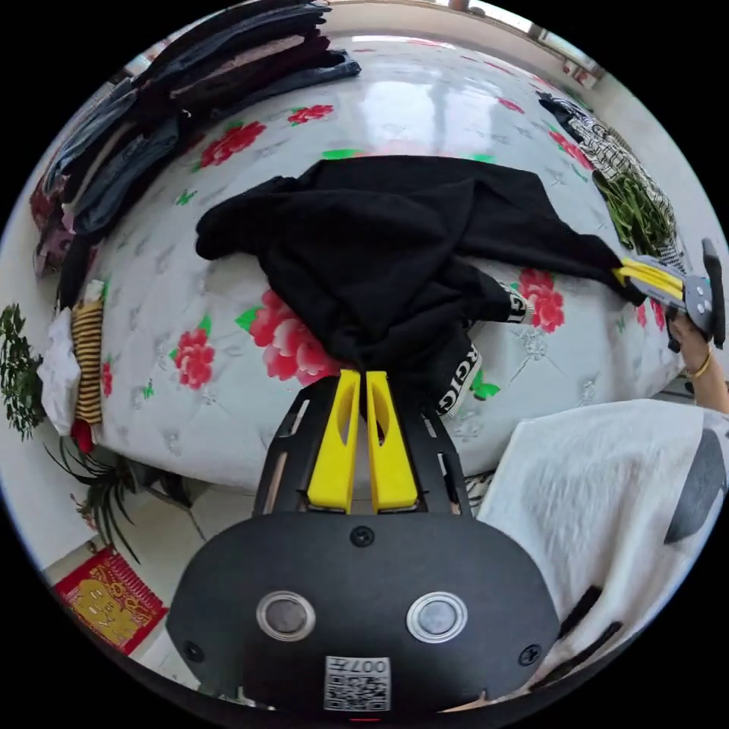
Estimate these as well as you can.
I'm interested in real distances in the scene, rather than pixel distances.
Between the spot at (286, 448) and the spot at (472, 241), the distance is 10 inches.
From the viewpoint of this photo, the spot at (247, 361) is 9 inches away.
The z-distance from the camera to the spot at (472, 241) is 7 inches.
